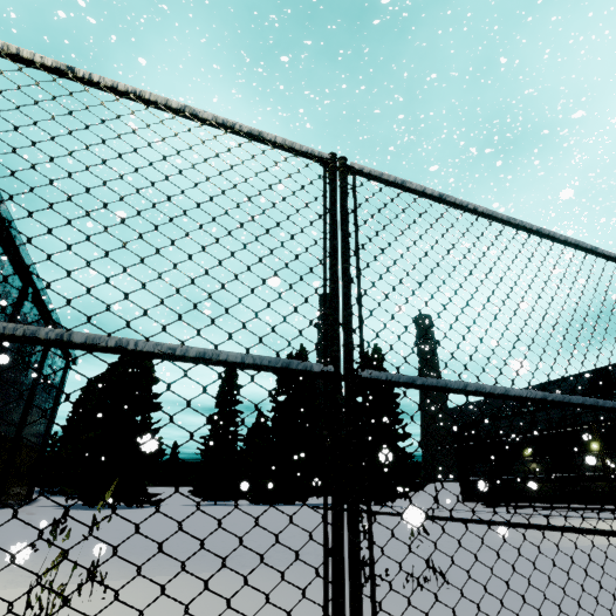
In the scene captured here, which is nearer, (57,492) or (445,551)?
(445,551)

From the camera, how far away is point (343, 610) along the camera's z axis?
158 cm

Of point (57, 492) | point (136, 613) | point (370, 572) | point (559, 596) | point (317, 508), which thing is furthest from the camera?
point (57, 492)

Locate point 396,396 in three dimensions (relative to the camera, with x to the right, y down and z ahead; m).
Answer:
(7.36, 7.31, 30.39)

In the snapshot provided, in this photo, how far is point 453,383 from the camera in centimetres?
227

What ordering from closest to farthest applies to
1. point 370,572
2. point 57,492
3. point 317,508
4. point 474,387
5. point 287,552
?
point 370,572 < point 474,387 < point 287,552 < point 317,508 < point 57,492

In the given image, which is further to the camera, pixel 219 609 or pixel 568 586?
pixel 568 586

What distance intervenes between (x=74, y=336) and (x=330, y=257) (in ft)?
4.66

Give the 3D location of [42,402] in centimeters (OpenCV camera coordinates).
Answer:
(-2734, 982, 3968)

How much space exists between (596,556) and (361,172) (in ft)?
19.2

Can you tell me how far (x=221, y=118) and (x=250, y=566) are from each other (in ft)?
17.6

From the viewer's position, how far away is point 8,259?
2614cm

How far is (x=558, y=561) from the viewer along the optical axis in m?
4.38

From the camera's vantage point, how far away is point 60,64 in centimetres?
224

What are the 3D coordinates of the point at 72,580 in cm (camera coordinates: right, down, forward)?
(-269, 312, 431)

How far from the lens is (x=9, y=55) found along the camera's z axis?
7.06 feet

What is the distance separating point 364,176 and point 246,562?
540 cm

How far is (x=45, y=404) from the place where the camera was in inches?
1601

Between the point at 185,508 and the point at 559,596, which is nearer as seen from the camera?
the point at 559,596

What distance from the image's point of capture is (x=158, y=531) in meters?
9.83

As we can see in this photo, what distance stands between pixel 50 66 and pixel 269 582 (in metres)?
4.22

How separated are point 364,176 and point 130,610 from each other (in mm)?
3558

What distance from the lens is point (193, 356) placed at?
5.92 ft
